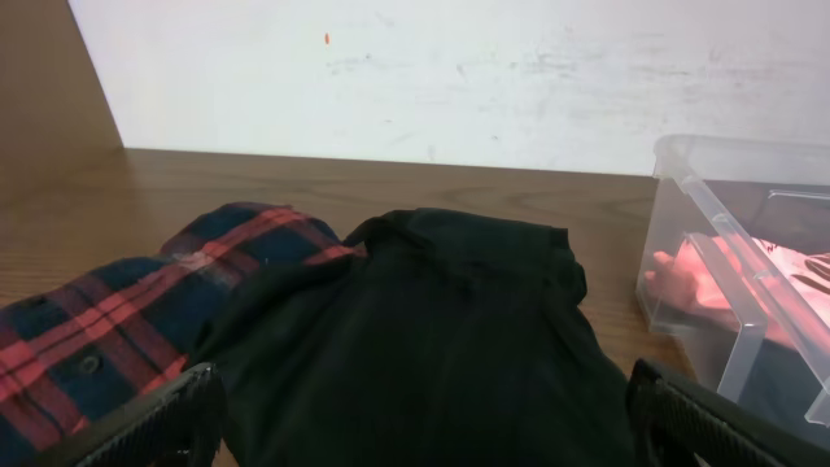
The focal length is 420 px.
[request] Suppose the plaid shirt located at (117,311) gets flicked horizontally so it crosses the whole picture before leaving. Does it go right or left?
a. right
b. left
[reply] a.
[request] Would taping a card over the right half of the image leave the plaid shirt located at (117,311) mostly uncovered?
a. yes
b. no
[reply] a.
